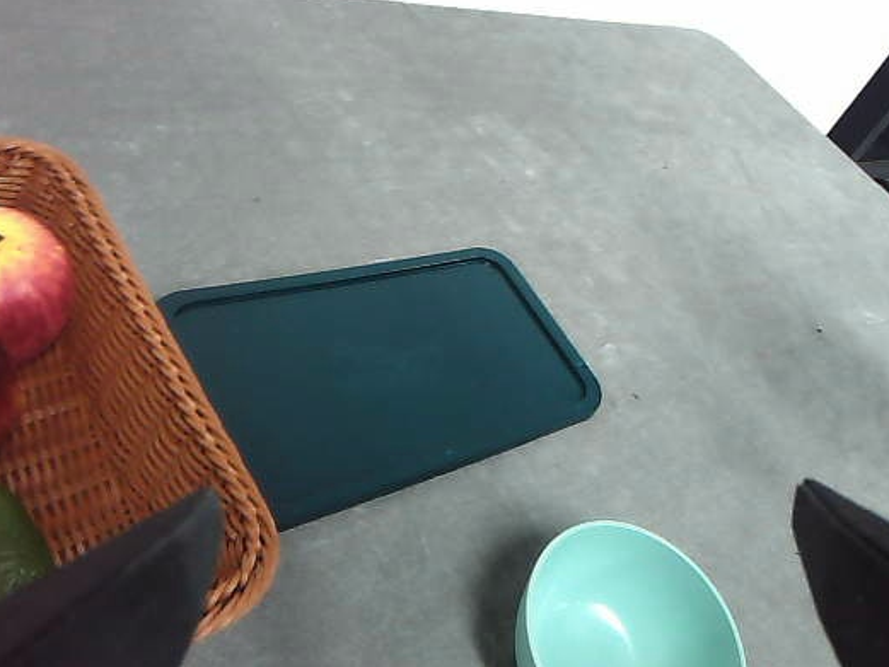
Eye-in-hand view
The vertical direction in the picture that takes the teal bowl at column 628, row 642 to the wicker basket at column 120, row 434 is up.
The gripper is, relative to the dark green tray at column 359, row 382 in this image, on the right.
To sit at the horizontal centre of the frame, the wicker basket at column 120, row 434 should move right.
Which way the wicker basket at column 120, row 434 moves to reach the teal bowl at column 628, row 642, left or right in the image: right.
